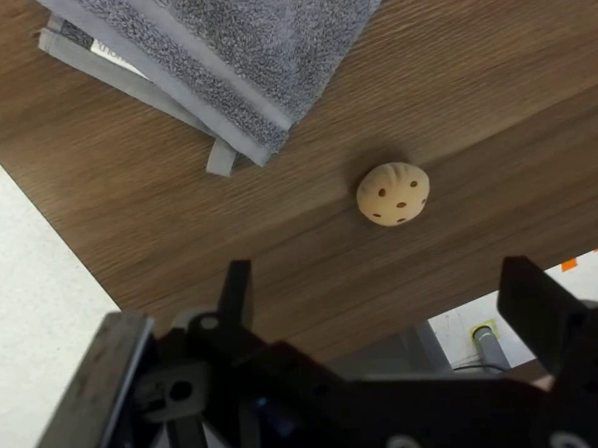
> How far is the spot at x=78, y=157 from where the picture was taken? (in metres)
0.32 m, roughly.
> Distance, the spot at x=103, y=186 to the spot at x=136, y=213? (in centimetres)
Close to 3 cm.
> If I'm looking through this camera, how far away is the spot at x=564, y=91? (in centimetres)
The spot at x=564, y=91 sits about 35 cm away.
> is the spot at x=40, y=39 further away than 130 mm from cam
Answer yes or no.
yes
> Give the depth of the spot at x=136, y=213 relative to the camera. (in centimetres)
Its depth is about 35 cm.
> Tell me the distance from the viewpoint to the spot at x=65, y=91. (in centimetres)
That's 30 cm.
